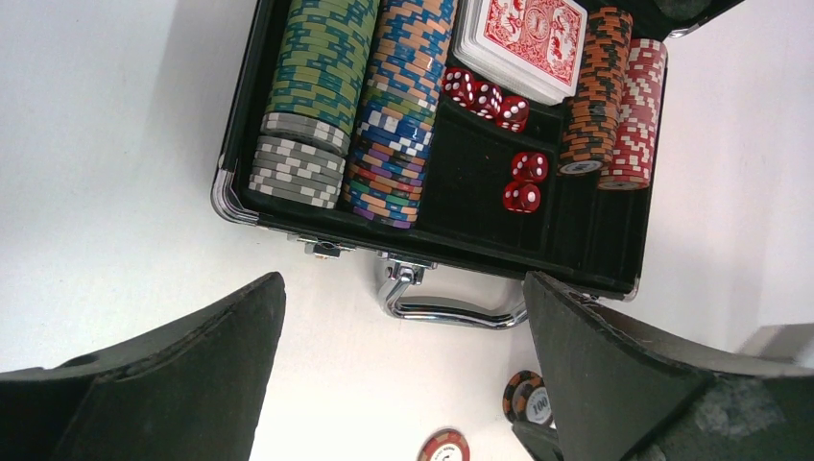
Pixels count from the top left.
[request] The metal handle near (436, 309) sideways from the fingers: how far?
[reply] Right 0.7 inches
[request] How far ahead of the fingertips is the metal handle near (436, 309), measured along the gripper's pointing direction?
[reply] 1.7 inches
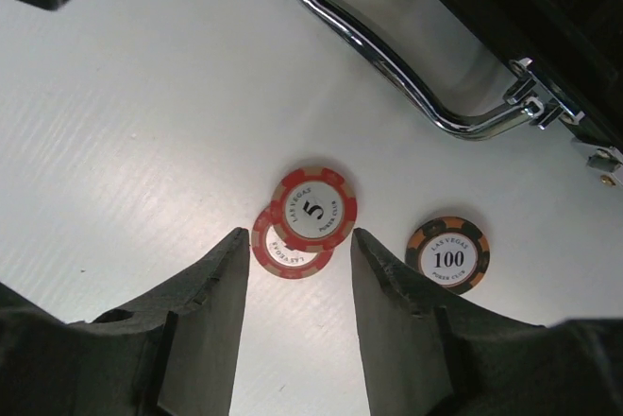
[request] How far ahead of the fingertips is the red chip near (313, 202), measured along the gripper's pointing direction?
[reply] 1.3 inches
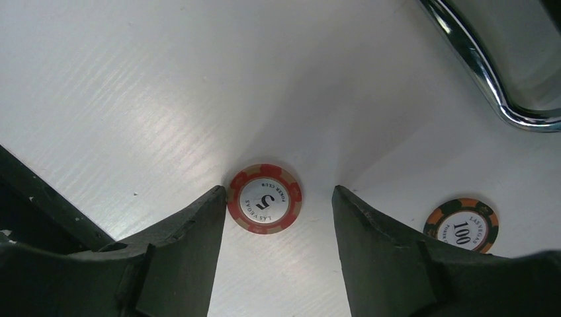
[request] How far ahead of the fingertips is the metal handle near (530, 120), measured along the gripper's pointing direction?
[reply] 0.5 inches
